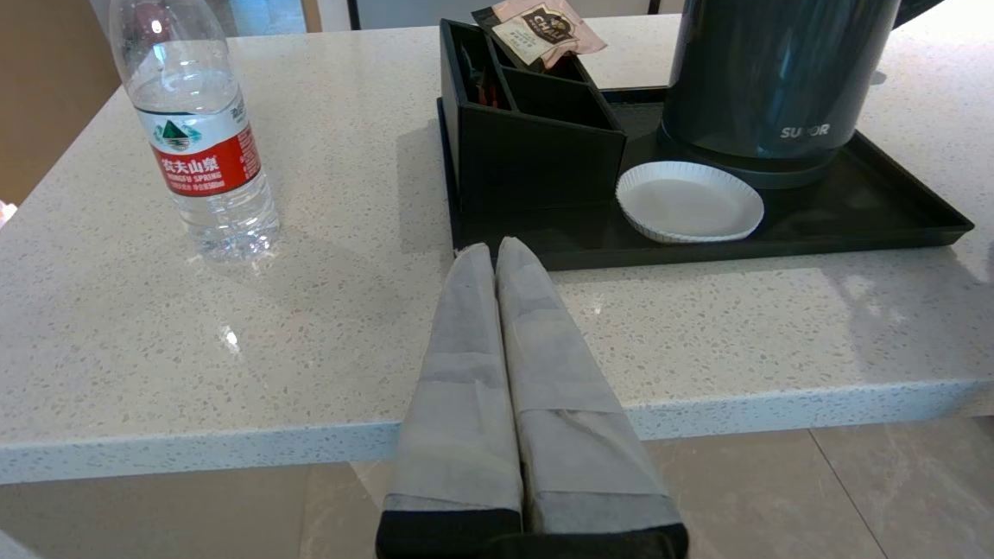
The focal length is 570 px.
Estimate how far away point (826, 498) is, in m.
1.23
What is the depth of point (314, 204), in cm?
45.8
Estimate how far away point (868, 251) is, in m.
0.40
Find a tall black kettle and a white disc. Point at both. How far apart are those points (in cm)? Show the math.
Tall black kettle: at (761, 64), depth ≈ 39.5 cm
White disc: at (691, 200), depth ≈ 43.8 cm
Gap in the image plane ≈ 9.4 cm
Depth gap = 43.8 - 39.5 = 4.3 cm
Distance = sqrt(gap in the image plane^2 + depth gap^2) = sqrt(9.4^2 + 4.3^2) = 10.3 cm
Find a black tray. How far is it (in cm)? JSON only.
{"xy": [908, 205], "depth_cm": 42.8}
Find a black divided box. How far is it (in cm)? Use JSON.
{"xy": [533, 123], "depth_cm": 38.1}
